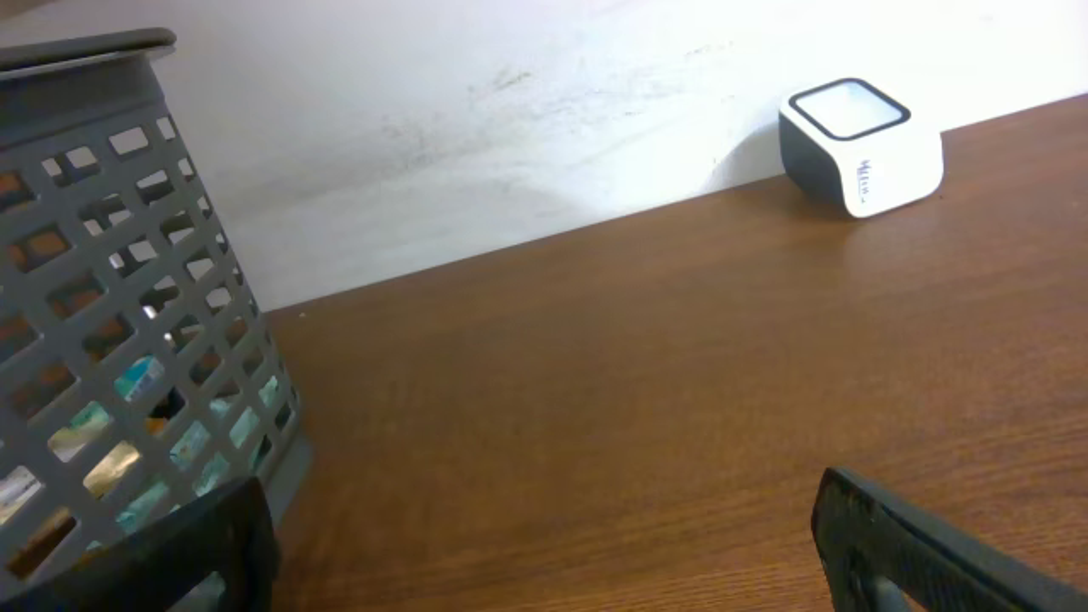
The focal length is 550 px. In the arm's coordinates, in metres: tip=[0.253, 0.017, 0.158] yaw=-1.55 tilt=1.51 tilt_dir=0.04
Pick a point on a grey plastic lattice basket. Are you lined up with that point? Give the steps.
Grey plastic lattice basket: pixel (118, 340)
Spot straight below the gripper: below the image
Gap right in the image ≈ -0.221 m
Gap up in the image ≈ 0.157 m
Image right, in the arm's axes = (cos(yaw), sin(yaw)) = (cos(-1.55), sin(-1.55)) = (0.021, -1.000)
Image up, in the arm's axes = (-sin(yaw), cos(yaw)) = (1.000, 0.021)
Move = gap right × image right + gap up × image up = -0.221 × (0.021, -1.000) + 0.157 × (1.000, 0.021) = (0.152, 0.224) m
New position = tip + move = (0.253, 0.017) + (0.152, 0.224) = (0.405, 0.241) m
Distance to move = √(0.152² + 0.224²) = 0.271 m
Lined up (within 0.02 m)? 0.271 ≥ 0.02, so no
